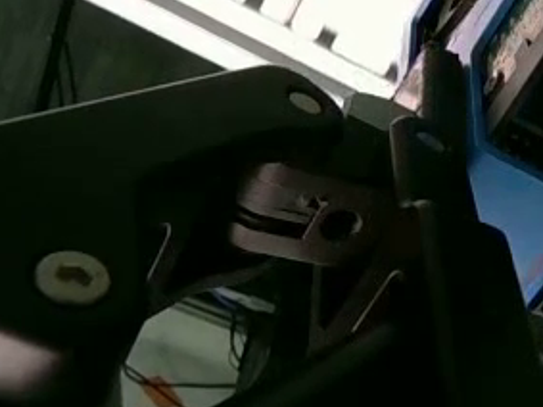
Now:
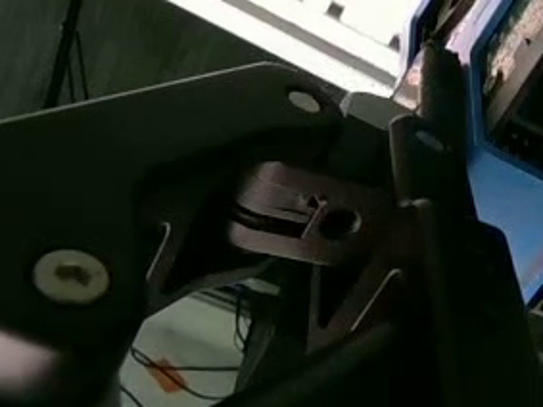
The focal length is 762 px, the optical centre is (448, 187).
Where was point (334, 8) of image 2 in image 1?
[325, 36]
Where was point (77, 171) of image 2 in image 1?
on the gripper
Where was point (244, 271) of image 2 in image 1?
on the gripper
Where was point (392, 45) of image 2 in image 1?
[385, 74]
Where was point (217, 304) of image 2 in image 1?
[211, 319]
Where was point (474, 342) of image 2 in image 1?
on the gripper
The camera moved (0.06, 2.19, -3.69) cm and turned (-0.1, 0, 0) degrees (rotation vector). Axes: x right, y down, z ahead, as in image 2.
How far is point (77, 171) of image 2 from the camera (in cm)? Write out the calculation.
Match in image 1: it moves with the camera, so can't triangulate
Depth ≈ 8.0 cm
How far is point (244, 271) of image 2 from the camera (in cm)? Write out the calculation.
Match in image 1: it moves with the camera, so can't triangulate
Depth ≈ 10.6 cm
